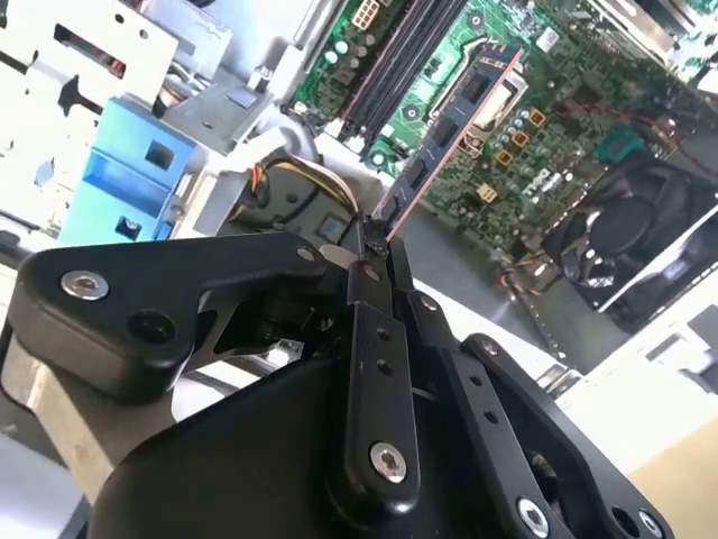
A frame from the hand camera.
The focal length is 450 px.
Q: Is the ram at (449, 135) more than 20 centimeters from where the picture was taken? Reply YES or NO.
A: NO
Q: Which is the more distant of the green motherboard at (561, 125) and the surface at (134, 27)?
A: The green motherboard at (561, 125)
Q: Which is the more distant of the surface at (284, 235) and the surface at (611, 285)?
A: The surface at (611, 285)
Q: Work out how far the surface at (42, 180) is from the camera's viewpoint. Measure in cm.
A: ~21.2 centimeters
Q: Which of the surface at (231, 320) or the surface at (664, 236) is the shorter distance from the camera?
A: The surface at (231, 320)
